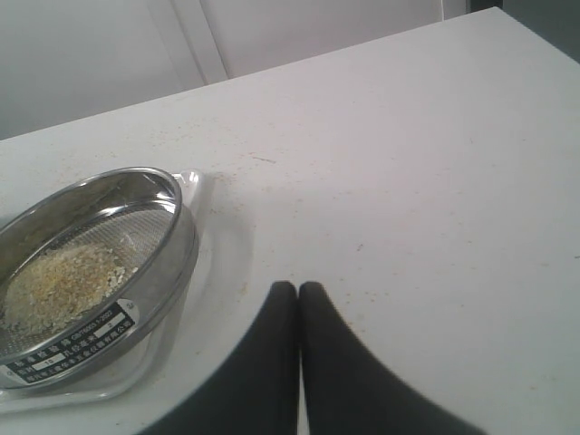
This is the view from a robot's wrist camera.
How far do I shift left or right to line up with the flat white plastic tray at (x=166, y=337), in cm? left by 8.4 cm
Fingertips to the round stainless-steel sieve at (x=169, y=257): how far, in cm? 22.1 cm
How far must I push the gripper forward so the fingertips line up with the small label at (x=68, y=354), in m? 0.125 m
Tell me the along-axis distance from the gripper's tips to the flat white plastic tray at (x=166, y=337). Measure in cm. 16.0 cm
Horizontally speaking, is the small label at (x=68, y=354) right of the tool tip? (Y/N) N
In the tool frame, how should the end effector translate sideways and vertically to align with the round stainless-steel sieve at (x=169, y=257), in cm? left by 8.3 cm; down by 8.1 cm
